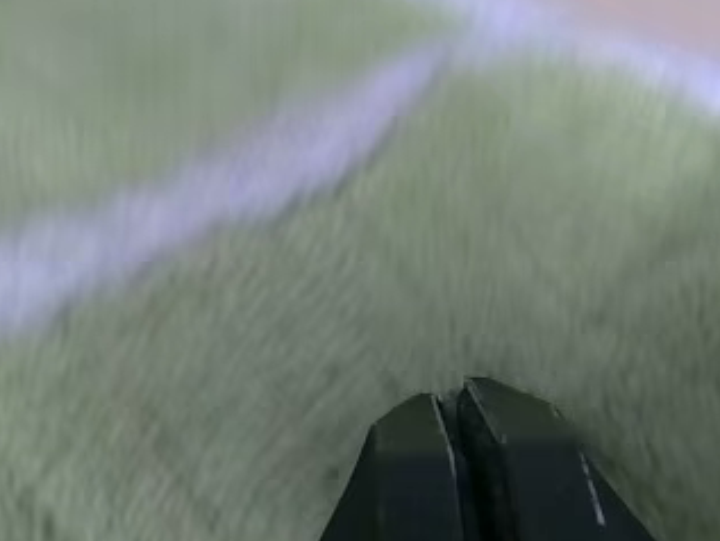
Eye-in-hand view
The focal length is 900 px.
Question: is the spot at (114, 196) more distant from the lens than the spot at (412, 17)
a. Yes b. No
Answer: b

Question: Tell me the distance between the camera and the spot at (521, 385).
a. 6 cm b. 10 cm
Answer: b

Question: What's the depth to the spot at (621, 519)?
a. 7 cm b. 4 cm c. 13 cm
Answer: a

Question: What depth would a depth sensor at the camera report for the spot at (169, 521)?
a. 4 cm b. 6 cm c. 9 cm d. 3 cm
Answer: c

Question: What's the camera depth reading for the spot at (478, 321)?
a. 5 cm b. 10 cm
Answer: b

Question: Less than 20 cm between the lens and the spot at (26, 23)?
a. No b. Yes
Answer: b

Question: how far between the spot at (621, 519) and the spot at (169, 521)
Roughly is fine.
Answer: 4 cm

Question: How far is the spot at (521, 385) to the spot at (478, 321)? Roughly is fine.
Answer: 1 cm

